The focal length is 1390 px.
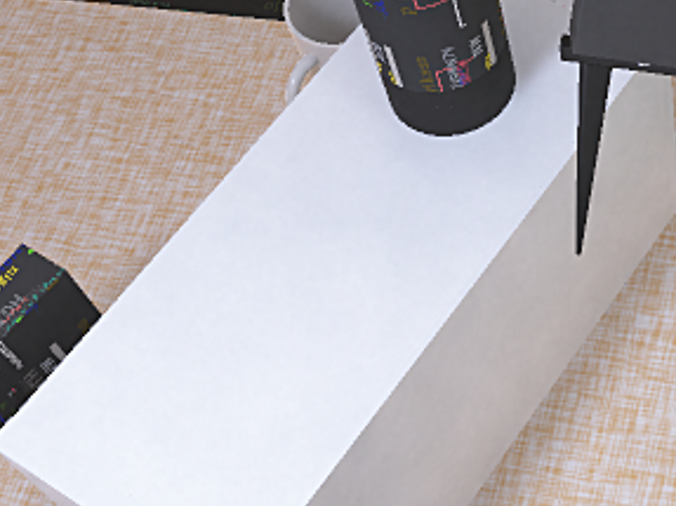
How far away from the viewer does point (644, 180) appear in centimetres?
87.5

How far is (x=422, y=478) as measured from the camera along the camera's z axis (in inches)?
31.38

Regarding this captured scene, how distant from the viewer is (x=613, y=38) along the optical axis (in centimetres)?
49.6

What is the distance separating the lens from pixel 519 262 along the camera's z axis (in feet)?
2.55

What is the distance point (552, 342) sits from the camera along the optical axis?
34.15 inches

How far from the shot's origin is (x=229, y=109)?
1.10 metres
